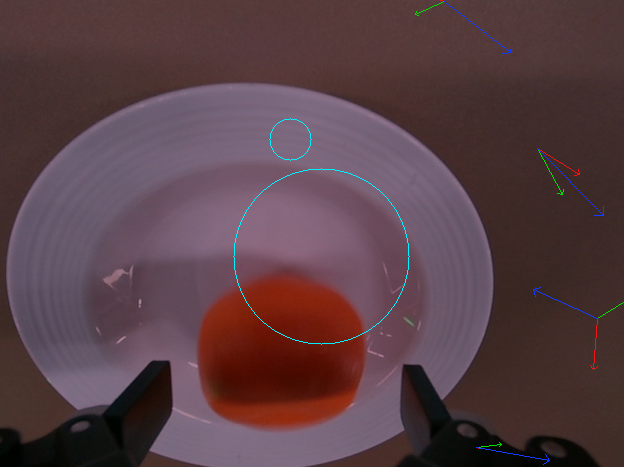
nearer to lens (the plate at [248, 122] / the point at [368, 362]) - the plate at [248, 122]
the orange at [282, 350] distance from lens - 6.6 inches
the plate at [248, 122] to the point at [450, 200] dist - 3.5 inches
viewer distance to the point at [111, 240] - 6.6 inches
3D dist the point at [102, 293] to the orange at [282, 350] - 3.6 inches
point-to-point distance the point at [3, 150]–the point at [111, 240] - 2.5 inches
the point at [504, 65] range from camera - 6.4 inches
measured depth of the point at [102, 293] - 7.2 inches
